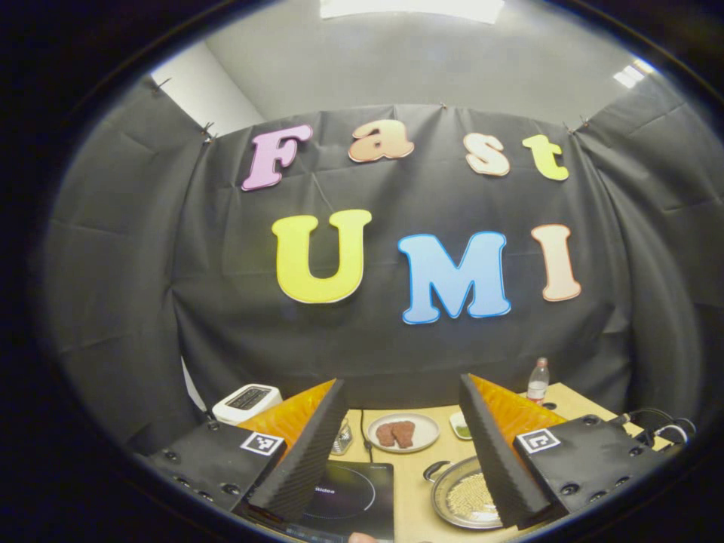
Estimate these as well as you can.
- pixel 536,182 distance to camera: 0.736 meters
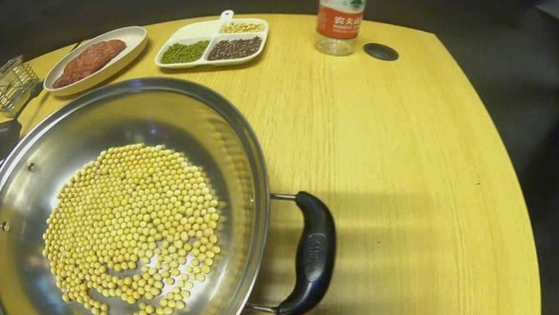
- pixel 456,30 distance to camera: 0.440 meters
